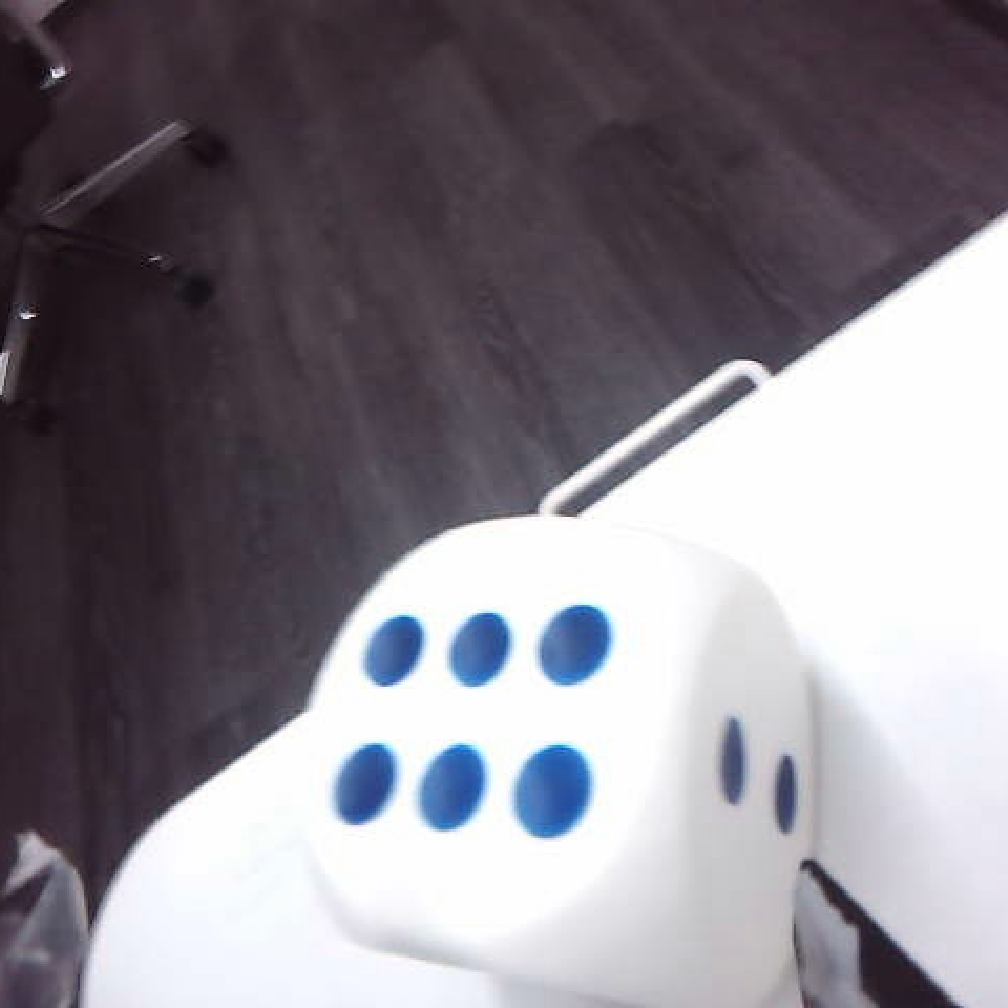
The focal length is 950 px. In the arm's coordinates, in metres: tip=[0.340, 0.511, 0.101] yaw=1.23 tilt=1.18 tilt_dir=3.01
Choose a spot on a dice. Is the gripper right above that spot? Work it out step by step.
Dice: pixel (563, 729)
Spot straight below the gripper: (708, 980)
Error right in the picture ~ -0.013 m
Error up in the picture ~ 0.036 m
Picture right, in the arm's axes = (cos(yaw), sin(yaw)) = (cos(1.23), sin(1.23)) = (0.334, 0.942)
Picture up, in the arm's axes = (-sin(yaw), cos(yaw)) = (-0.942, 0.334)
Move = error right * picture right + error up * picture up = -0.013 * (0.334, 0.942) + 0.036 * (-0.942, 0.334) = (-0.038, 0.000) m
Goal = tip + move = (0.340, 0.511) + (-0.038, 0.000) = (0.302, 0.511) m
Length of the move = sqrt((-0.038)**2 + 0.000**2) = 0.038 m
Lined up (within 0.02 m)? 0.038 >= 0.02, so no
